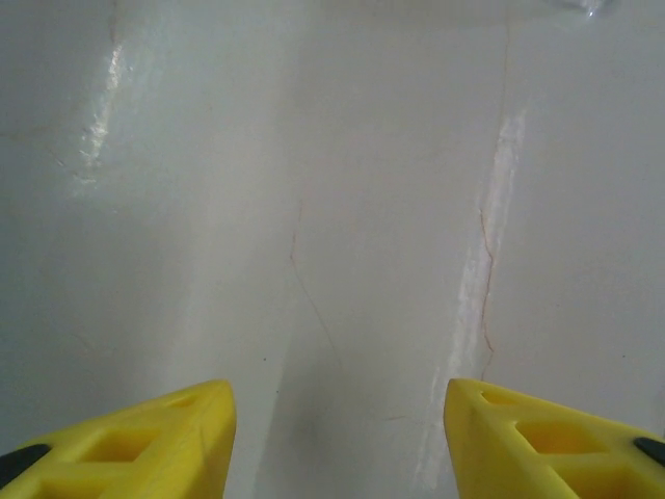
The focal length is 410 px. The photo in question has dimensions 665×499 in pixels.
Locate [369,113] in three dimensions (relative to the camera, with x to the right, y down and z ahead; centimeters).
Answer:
(1.2, -4.5, 13.5)

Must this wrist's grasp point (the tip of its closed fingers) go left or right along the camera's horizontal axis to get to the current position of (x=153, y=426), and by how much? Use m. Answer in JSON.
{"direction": "left", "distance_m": 0.033}

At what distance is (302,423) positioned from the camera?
5.23 inches

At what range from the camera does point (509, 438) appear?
0.065 m

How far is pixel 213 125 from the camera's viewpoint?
132mm

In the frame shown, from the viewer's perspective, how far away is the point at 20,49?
127 mm

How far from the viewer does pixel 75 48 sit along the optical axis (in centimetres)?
12.8

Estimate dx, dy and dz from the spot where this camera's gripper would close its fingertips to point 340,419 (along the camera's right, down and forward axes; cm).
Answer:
(0.1, 2.1, 4.0)

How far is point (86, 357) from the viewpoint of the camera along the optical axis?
0.420ft

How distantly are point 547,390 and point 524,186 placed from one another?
70 mm

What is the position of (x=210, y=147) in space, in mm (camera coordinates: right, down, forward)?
(-40, -33, 131)

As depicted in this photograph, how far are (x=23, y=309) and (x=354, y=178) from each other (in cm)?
11.3

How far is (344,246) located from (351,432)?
6.1cm

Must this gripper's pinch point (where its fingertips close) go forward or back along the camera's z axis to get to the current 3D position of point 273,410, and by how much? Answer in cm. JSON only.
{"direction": "forward", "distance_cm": 3.9}

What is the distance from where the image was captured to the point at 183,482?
0.066 m

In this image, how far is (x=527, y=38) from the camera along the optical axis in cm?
13.9

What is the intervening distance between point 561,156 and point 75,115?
161 millimetres

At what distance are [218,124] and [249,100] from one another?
1.3 cm

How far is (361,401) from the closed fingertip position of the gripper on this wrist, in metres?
0.044

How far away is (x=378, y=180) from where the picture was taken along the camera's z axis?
0.444 feet

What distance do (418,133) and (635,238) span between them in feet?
0.280

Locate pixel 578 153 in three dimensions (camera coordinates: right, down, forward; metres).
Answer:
(0.085, -0.033, 0.140)
